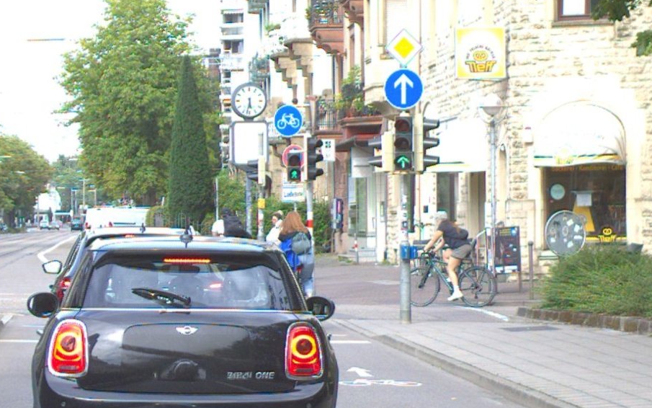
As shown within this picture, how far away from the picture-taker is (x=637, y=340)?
2765 cm

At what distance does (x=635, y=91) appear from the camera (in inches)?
1918

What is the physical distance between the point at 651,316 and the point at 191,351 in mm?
17400

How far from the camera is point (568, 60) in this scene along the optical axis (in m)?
49.3

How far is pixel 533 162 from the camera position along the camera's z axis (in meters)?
49.6

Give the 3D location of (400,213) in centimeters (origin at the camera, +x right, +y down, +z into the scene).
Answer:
(222, 27, 7332)

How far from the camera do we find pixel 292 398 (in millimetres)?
12873

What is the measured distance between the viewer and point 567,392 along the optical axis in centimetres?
2097

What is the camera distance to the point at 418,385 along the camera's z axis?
2326cm

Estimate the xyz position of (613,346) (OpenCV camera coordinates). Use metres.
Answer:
(3.14, 1.55, 27.00)

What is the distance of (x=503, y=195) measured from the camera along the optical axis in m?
55.2

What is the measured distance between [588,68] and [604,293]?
55.0ft

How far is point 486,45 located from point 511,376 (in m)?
26.6

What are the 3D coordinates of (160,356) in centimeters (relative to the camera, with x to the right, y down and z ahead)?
(-87, 79, 1291)

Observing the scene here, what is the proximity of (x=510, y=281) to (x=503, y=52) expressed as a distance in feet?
17.3

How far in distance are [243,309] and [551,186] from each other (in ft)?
121

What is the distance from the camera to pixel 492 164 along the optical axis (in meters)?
53.0
